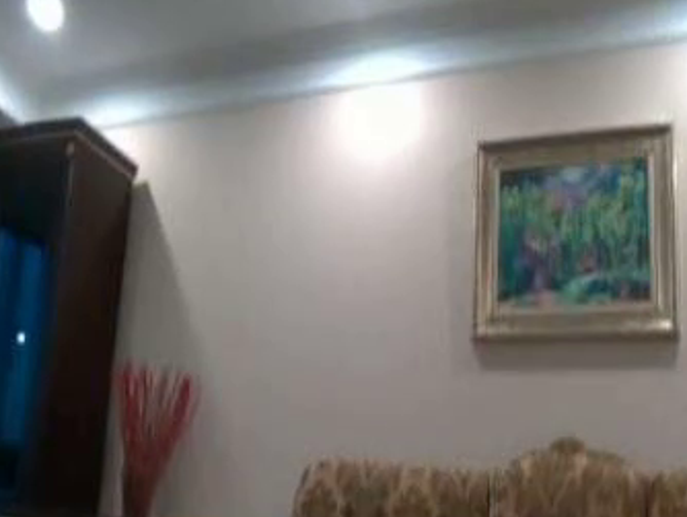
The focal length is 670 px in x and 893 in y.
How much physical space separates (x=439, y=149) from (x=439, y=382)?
30.36 inches

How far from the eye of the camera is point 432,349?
8.844 ft

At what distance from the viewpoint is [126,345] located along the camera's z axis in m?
3.259

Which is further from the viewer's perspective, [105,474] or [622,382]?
[105,474]

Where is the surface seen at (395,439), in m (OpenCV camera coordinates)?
(0.211, 0.550, 2.649)

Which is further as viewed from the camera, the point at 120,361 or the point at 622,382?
the point at 120,361

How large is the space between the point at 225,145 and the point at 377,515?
1651mm

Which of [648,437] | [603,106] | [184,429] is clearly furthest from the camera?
[184,429]

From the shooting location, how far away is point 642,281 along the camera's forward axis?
8.037 feet

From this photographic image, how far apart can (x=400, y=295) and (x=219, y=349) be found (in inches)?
34.09

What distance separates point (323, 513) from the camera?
2.374m

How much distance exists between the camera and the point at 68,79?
3751 millimetres

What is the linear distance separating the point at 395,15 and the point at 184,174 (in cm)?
118.3

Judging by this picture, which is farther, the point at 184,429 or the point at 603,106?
the point at 184,429

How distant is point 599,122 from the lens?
2674 millimetres

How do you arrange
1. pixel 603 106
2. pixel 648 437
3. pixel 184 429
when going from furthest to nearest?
pixel 184 429
pixel 603 106
pixel 648 437

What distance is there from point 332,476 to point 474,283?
2.720 ft

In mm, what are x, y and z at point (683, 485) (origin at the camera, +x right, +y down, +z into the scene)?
(1075, 533, 1987)

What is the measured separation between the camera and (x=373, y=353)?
2784 mm

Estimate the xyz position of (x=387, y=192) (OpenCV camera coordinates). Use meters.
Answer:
(0.195, -0.211, 2.953)

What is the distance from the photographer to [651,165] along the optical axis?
2.530m

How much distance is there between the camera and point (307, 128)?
3190 millimetres

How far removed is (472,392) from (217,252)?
4.351 ft
